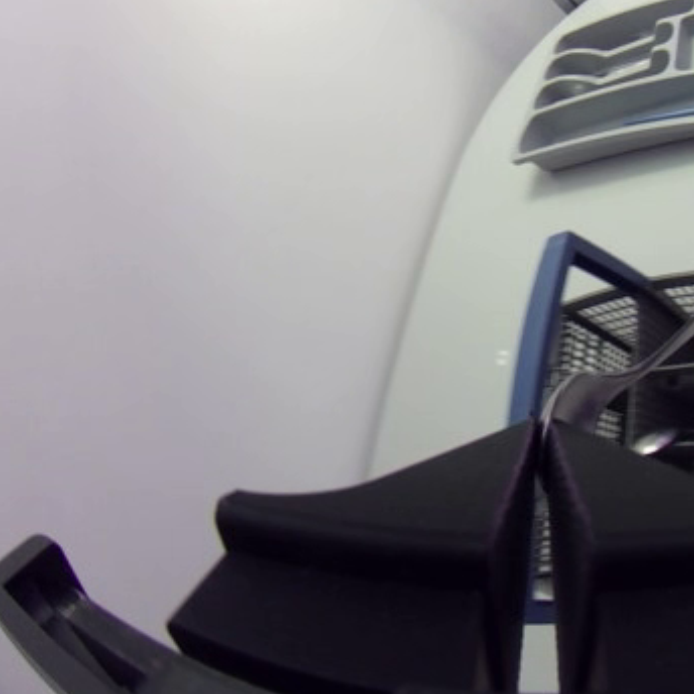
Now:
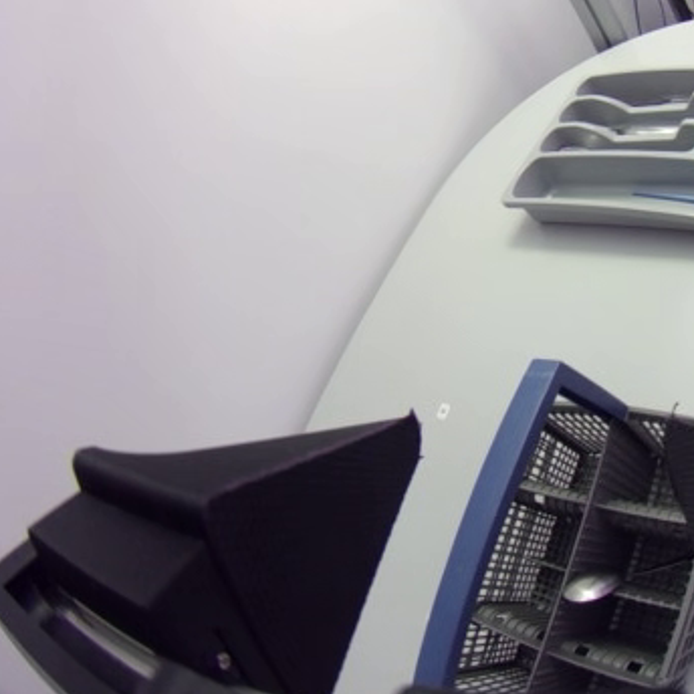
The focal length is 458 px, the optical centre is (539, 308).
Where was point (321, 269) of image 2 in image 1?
[363, 267]
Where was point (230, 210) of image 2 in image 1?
[268, 233]
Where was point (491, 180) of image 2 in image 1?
[498, 148]
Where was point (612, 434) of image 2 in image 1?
[641, 305]
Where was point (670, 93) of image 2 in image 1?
[638, 31]
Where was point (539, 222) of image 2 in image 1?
[549, 172]
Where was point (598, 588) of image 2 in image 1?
[659, 441]
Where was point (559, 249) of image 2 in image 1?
[573, 188]
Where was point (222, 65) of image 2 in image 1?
[228, 109]
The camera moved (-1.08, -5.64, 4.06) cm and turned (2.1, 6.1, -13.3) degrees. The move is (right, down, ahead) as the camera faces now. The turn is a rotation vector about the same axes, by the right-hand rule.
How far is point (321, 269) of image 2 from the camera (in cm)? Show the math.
Match in image 1: (363, 267)
Lens distortion: too large to triangulate
Depth ≈ 65.3 cm
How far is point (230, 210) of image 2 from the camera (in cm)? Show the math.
Match in image 1: (268, 233)
Lens distortion: too large to triangulate
Depth ≈ 52.0 cm
